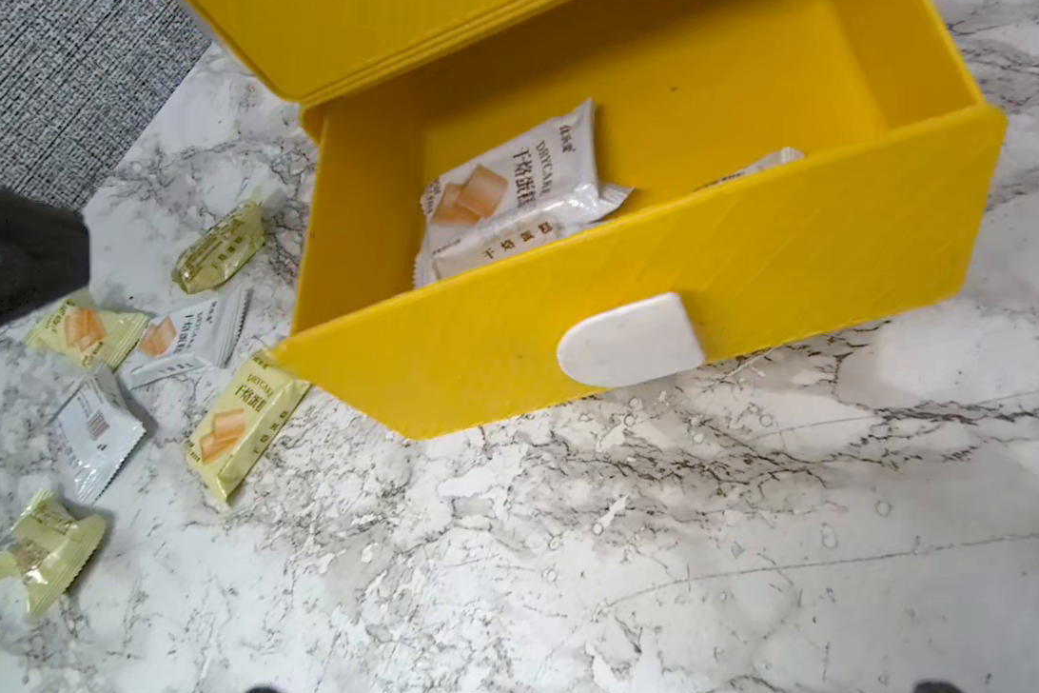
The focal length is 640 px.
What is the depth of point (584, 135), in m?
0.240
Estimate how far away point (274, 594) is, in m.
0.323
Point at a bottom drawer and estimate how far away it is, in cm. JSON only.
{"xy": [833, 23], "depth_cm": 22.4}
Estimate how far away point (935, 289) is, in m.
0.177
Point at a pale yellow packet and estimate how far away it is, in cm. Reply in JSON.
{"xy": [263, 392], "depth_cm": 37.3}
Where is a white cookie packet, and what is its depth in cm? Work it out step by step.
Position in the image: (517, 198)
Opposite edges: (421, 248), (594, 159)
Apparent size = √((594 - 421)² + (248 - 159)²) = 195 px
True size ≈ 7.4 cm
Distance from the camera = focal length × true size / apparent size = 640 × 7.4 / 195 = 24.3 cm
